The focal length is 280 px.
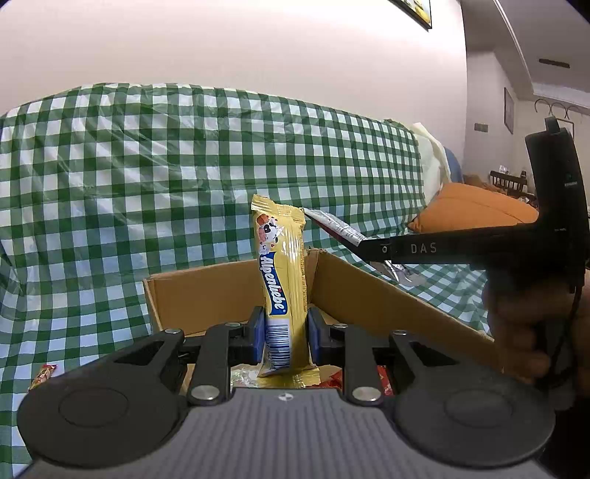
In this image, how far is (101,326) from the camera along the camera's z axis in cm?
36.9

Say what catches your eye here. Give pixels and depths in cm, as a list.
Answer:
- yellow Alpenliebe packet (282,280): 13.8 cm
- cardboard box (207,291): 35.6 cm

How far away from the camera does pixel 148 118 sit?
1.533 ft

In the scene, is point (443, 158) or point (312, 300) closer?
point (312, 300)

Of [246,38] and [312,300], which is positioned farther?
[246,38]

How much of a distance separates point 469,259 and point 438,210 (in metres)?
0.983

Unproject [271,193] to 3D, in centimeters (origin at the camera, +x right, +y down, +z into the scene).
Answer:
(-4.0, -13.0, 65.6)

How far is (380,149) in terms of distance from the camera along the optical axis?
0.884 meters

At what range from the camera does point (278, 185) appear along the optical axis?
0.665 metres

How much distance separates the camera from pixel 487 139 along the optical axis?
7.072ft

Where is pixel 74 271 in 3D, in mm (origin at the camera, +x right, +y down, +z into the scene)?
(-413, 47, 410)

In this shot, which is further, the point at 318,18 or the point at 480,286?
the point at 318,18

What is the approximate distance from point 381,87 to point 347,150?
0.513 meters

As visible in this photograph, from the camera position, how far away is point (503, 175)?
204.7cm

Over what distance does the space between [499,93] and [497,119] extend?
0.302 metres

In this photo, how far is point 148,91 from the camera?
46.6 centimetres

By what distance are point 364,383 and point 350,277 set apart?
347mm

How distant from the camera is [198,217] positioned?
0.558 metres
